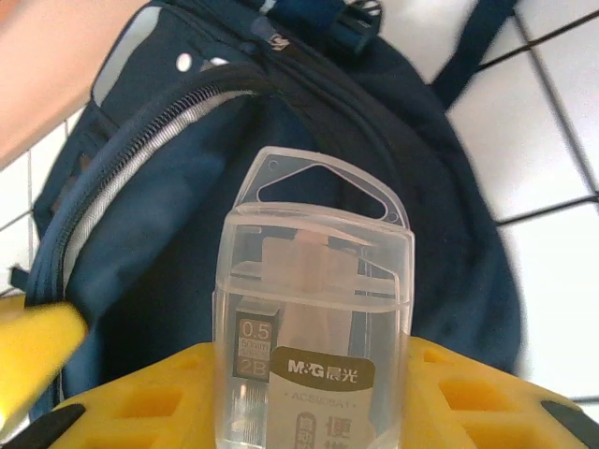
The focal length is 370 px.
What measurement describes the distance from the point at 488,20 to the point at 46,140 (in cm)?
55.9

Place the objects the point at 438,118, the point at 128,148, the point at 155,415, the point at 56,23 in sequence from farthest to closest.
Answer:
the point at 56,23 > the point at 438,118 > the point at 128,148 > the point at 155,415

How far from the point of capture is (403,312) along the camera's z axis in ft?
0.258

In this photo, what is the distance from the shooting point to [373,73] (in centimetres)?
23.3

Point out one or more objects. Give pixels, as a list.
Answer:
- clear plastic lead case (314, 282)

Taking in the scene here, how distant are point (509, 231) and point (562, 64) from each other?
0.102m

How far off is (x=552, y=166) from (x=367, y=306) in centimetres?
19.6

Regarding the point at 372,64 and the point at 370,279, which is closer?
the point at 370,279

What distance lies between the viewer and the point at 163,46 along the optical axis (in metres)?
0.322

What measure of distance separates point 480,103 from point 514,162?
0.044 meters

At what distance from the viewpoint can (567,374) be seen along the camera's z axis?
0.195m

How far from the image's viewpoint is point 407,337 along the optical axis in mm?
80

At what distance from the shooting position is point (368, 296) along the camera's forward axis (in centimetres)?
7.6

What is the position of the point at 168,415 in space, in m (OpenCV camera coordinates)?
(-0.022, 0.032, 0.062)

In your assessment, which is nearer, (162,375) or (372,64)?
(162,375)

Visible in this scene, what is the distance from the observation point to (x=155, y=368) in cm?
7.7

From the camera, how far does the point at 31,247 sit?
0.504 meters

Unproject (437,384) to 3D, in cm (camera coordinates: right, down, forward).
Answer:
(2.6, 2.9, 6.8)
